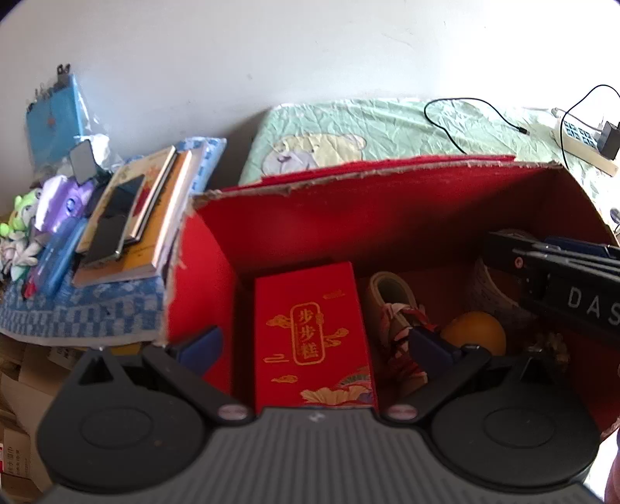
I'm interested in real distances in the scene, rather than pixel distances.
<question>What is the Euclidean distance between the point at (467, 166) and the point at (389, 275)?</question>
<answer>11 cm or so.</answer>
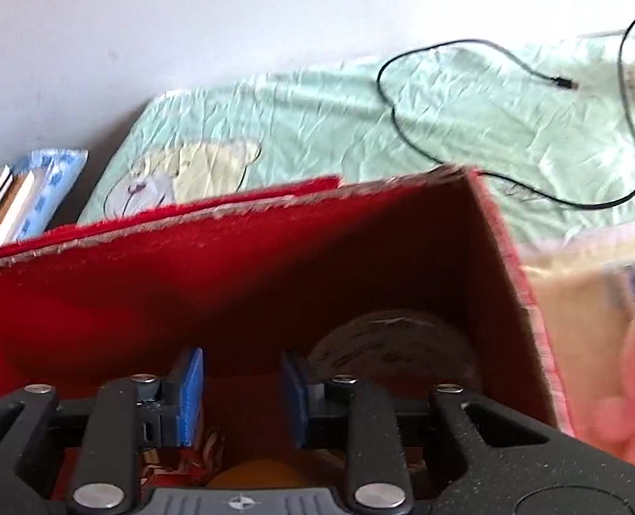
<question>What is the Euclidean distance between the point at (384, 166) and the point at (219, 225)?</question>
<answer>23 cm or so.</answer>
